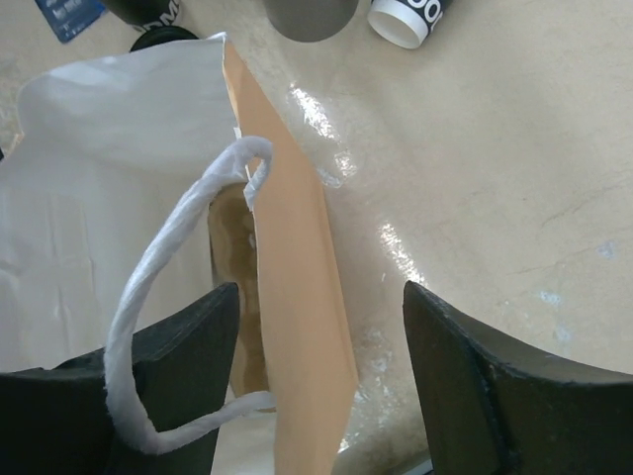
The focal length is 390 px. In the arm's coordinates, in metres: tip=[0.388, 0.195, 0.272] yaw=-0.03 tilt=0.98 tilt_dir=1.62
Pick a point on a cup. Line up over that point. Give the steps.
Cup: pixel (403, 22)
Going straight down, the gripper lands at: (352, 286)
Offset right in the picture ≈ 0.053 m
Offset up in the picture ≈ 0.244 m
Picture right, in the arm's axes = (cos(yaw), sin(yaw)) = (cos(-0.03), sin(-0.03)) = (1.000, -0.030)
Picture up, in the arm's axes = (-sin(yaw), cos(yaw)) = (0.030, 1.000)
Move = offset right · picture right + offset up · picture up = 0.053 · (1.000, -0.030) + 0.244 · (0.030, 1.000) = (0.060, 0.242) m
Target = tip + move = (0.388, 0.195) + (0.060, 0.242) = (0.448, 0.437) m
Length of the move = √(0.060² + 0.242²) = 0.249 m
Lined up before moving (within 0.02 m)? 0.249 ≥ 0.02, so no
